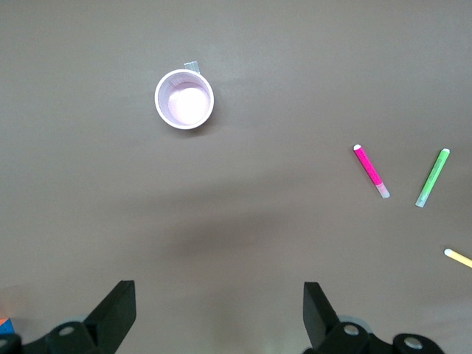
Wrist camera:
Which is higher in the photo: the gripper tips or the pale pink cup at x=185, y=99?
the pale pink cup at x=185, y=99
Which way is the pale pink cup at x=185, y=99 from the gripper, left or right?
left
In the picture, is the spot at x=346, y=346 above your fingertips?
nope
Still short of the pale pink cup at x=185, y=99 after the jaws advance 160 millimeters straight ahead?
yep
